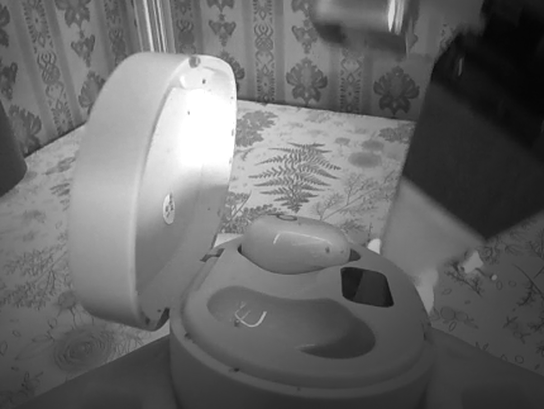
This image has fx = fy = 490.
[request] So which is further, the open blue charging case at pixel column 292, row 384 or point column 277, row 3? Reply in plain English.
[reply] Point column 277, row 3 is deeper.
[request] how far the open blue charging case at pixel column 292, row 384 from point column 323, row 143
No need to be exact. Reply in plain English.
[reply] Roughly 576 millimeters.
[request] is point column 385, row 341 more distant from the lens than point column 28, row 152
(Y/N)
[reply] N
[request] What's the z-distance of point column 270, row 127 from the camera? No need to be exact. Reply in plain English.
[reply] I'd say 674 millimeters.
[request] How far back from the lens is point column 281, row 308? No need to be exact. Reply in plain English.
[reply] About 74 millimeters.
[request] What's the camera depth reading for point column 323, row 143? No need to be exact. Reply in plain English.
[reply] Roughly 622 millimeters from the viewpoint.
